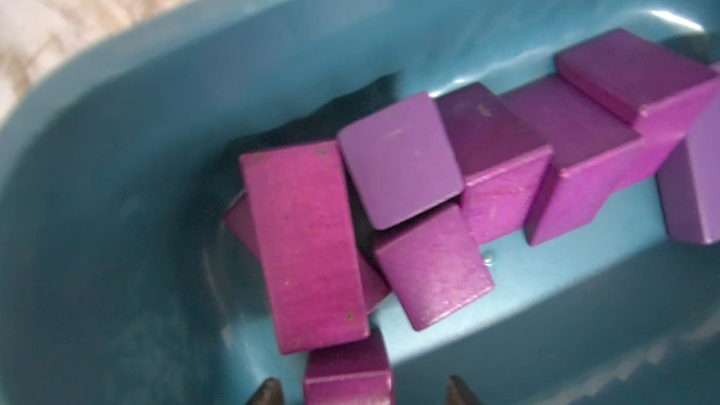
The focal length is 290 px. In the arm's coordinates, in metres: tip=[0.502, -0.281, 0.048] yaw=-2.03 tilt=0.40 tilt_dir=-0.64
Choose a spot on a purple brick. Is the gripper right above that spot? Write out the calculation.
Purple brick: pixel (398, 154)
Where the gripper would land: (367, 389)
Offset right in the image ≈ 0.007 m
Offset up in the image ≈ 0.068 m
Image right, in the arm's axes = (cos(yaw), sin(yaw)) = (cos(-2.03), sin(-2.03)) = (-0.443, -0.896)
Image up, in the arm's axes = (-sin(yaw), cos(yaw)) = (0.896, -0.443)
Move = offset right × image right + offset up × image up = 0.007 × (-0.443, -0.896) + 0.068 × (0.896, -0.443) = (0.058, -0.036) m
Target = tip + move = (0.502, -0.281) + (0.058, -0.036) = (0.560, -0.317) m
Length of the move = √(0.058² + (-0.036)²) = 0.068 m
Lined up (within 0.02 m)? 0.068 ≥ 0.02, so no
